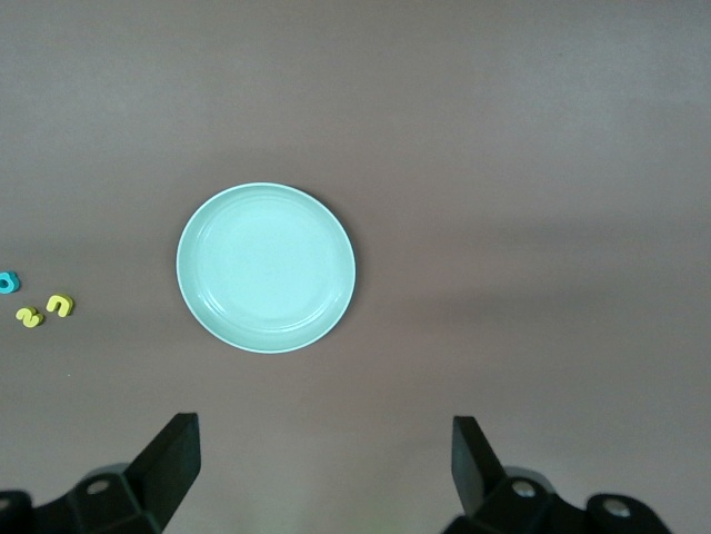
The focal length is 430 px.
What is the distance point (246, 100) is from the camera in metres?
0.454

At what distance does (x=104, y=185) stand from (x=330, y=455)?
437 millimetres

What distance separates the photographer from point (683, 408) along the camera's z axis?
1.880 ft

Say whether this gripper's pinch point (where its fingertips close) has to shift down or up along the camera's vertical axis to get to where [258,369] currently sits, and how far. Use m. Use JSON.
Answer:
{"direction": "down", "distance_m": 0.068}

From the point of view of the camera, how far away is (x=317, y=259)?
500 millimetres

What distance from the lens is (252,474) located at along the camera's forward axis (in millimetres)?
587

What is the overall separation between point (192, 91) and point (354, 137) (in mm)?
177

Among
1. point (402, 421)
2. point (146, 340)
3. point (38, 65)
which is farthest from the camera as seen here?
point (402, 421)

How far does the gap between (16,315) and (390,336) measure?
448mm

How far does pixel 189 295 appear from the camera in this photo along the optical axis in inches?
19.28

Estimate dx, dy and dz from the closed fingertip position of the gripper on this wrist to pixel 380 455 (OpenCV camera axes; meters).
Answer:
(0.041, 0.195, 0.420)

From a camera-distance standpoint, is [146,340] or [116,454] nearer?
[146,340]

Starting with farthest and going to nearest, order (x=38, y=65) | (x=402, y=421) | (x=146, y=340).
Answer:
(x=402, y=421), (x=146, y=340), (x=38, y=65)

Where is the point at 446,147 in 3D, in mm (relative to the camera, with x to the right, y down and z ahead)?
(97, -134, 474)

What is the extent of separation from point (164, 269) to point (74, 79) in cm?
21.8

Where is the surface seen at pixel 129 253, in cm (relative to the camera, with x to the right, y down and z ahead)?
(-26.6, -1.8, 49.6)

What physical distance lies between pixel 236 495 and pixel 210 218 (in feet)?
1.285

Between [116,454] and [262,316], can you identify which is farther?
[116,454]

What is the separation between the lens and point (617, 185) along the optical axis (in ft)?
1.608

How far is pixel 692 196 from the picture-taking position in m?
0.496

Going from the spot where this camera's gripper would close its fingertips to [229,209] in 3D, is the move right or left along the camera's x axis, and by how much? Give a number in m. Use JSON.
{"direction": "left", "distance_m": 0.133}

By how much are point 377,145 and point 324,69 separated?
95 mm

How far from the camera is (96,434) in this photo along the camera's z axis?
0.563m

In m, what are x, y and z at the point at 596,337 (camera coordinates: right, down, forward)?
(0.302, 0.087, 0.542)

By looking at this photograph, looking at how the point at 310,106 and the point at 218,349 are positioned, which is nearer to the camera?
the point at 310,106

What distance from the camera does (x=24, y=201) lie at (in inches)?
18.78

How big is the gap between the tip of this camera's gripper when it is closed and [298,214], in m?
0.347
